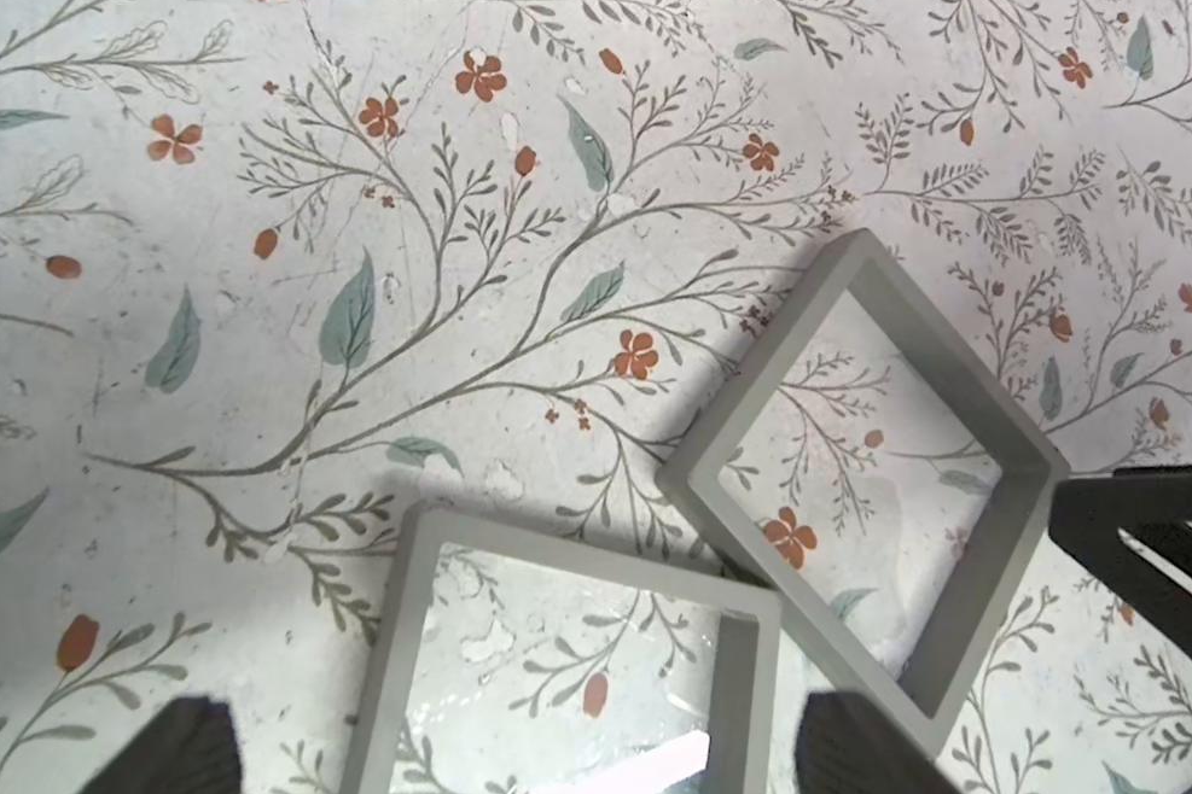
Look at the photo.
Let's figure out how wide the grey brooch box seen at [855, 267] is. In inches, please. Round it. 5 inches
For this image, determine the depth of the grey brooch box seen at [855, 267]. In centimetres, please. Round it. 27 centimetres
